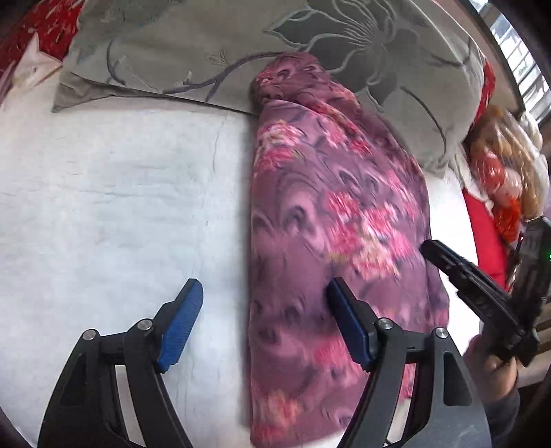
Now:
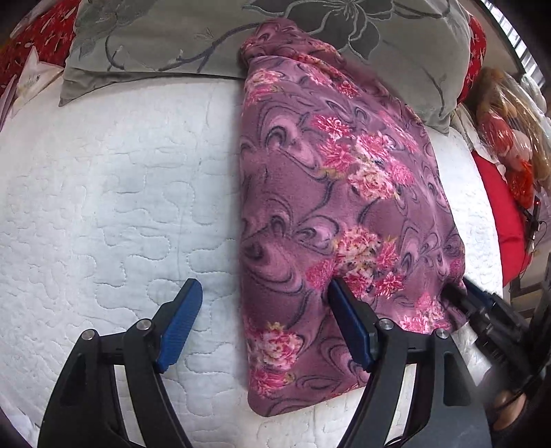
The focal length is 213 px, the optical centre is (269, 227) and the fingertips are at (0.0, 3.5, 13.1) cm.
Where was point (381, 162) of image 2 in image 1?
[385, 238]
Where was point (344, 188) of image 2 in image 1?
[348, 271]
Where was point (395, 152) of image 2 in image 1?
[398, 224]
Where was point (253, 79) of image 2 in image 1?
[272, 133]
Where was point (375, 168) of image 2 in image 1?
[378, 247]
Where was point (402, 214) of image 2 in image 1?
[399, 286]
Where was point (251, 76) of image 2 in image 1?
[268, 126]
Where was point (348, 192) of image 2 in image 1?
[351, 275]
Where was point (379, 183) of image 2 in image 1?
[380, 262]
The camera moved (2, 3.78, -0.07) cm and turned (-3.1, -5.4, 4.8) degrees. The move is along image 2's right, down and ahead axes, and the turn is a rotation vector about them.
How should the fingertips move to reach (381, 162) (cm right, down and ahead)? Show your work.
Same point in image 1: (385, 238)
Lens distortion: too large to triangulate
Depth ≈ 13.0 cm
Right of the camera ≈ 7.9 cm
Down from the camera ≈ -4.6 cm
From the fingertips = (right, down, depth) − fingertips = (7.9, -4.6, 13.0) − (0.0, 3.5, 13.1) = (7.9, -8.1, -0.1) cm
If I closed now, would that point be between the fingertips? no
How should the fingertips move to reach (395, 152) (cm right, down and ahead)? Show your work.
Same point in image 1: (398, 224)
Lens distortion: too large to triangulate
Depth ≈ 14.4 cm
Right of the camera ≈ 10.2 cm
Down from the camera ≈ -6.1 cm
From the fingertips = (right, down, depth) − fingertips = (10.2, -6.1, 14.4) − (0.0, 3.5, 13.1) = (10.2, -9.6, 1.3) cm
If I closed now, would that point be between the fingertips? no
